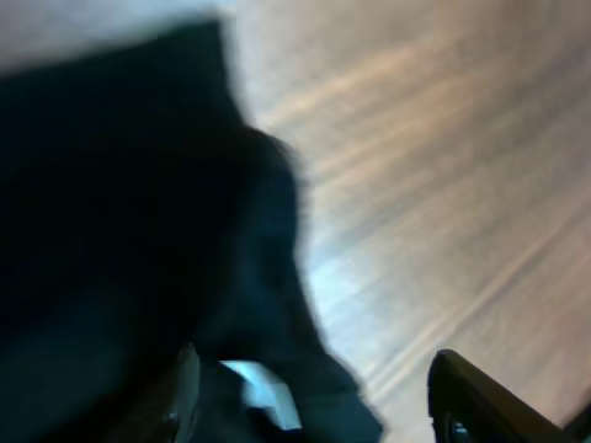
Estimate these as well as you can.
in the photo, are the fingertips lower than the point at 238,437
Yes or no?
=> No.
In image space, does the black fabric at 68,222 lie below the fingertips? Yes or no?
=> No.
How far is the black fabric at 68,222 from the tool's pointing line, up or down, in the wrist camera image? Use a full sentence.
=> In the end effector frame, the vertical misalignment between the approach axis and the black fabric at 68,222 is 0.3 cm up.
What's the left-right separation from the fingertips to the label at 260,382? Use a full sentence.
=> The horizontal offset in the image from the tool tip to the label at 260,382 is 2.9 cm to the left.
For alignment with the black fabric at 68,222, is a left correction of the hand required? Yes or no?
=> yes
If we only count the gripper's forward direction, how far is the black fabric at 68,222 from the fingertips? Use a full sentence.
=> The gripper's remaining advance to be level with the black fabric at 68,222 is 7.0 cm.
